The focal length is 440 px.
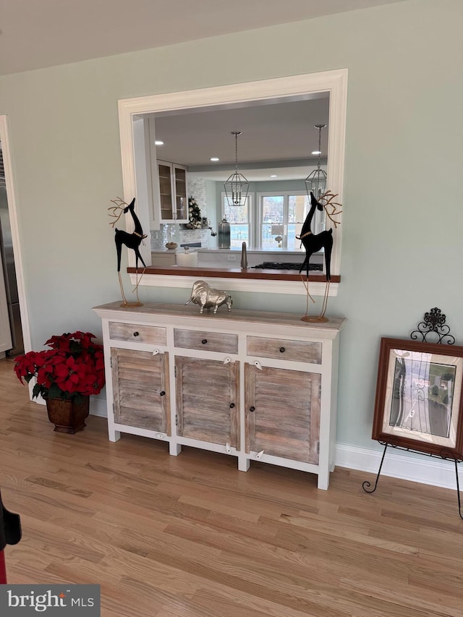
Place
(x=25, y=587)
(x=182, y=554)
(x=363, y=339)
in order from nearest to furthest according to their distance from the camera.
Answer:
(x=25, y=587), (x=182, y=554), (x=363, y=339)

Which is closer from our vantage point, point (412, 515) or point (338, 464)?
point (412, 515)

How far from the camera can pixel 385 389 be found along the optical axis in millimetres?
2473

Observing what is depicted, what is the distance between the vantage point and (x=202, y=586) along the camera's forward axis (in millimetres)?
1821

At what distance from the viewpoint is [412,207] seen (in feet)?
7.78

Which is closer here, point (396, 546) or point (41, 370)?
point (396, 546)

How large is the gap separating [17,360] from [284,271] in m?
2.03

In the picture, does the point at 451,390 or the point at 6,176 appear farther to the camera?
the point at 6,176

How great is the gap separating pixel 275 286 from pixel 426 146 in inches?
44.6

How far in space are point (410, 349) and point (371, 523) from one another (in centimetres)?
93

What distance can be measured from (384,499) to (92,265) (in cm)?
252

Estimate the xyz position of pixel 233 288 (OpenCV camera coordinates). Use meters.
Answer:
(0.01, -0.13, 2.91)

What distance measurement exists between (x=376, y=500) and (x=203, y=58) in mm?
2755

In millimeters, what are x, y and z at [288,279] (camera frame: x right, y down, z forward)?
(351, -179, 2701)

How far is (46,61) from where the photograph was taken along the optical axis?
3.01m

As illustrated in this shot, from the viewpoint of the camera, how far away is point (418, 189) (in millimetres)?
2342

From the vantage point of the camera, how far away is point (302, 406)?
245 centimetres

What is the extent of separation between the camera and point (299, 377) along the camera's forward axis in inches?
95.9

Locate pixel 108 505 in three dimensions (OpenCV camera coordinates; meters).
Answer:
(-0.66, 1.06, 2.35)

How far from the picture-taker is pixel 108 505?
2.35m

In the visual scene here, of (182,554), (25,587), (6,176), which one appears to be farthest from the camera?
(6,176)

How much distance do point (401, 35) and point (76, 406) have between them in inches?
120

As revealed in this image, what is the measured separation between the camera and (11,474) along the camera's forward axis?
8.70ft
